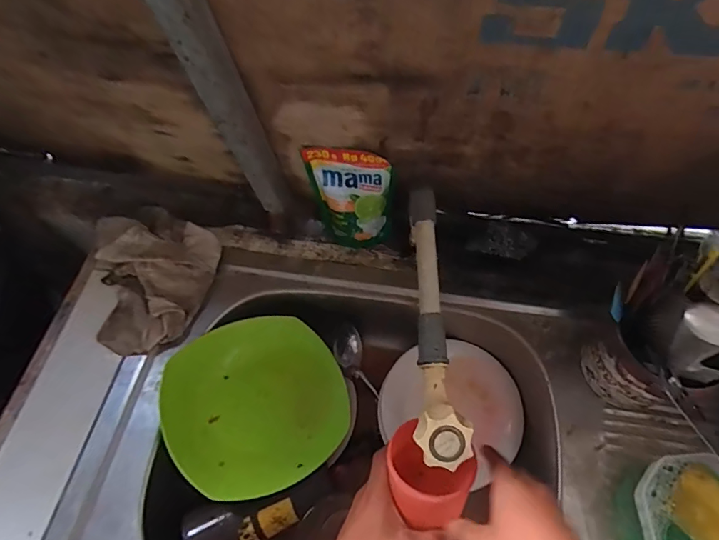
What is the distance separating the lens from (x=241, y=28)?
40.4cm

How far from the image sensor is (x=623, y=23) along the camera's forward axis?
32.8 centimetres

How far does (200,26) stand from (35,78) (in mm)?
302

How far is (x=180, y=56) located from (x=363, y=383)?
45.8 cm

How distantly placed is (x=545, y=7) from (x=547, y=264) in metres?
0.353

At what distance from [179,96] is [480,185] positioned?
14.74 inches

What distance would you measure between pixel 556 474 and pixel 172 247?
0.557m

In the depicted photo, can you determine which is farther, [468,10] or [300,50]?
[300,50]

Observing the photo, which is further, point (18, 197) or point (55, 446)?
point (18, 197)

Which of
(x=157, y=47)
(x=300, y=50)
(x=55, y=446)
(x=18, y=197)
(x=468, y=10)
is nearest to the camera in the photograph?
(x=468, y=10)

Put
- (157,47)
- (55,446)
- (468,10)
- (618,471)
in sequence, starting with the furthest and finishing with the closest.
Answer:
(55,446)
(618,471)
(157,47)
(468,10)

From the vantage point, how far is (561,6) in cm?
32.5

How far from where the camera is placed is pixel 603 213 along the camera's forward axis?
58.4cm

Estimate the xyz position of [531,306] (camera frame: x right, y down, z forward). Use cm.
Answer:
(23.5, 5.0, 59.4)

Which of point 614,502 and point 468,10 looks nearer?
point 468,10

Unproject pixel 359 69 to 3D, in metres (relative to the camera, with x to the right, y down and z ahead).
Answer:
(0.001, -0.185, 0.415)

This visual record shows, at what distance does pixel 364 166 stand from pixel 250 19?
0.673ft

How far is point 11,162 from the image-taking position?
0.756m

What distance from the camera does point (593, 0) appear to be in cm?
31.6

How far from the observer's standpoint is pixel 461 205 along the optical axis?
0.631 metres

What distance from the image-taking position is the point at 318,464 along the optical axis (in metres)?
0.552

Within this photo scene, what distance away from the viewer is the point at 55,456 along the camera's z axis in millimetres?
543

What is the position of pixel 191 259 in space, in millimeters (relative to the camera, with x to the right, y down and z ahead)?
(-220, -14, 610)
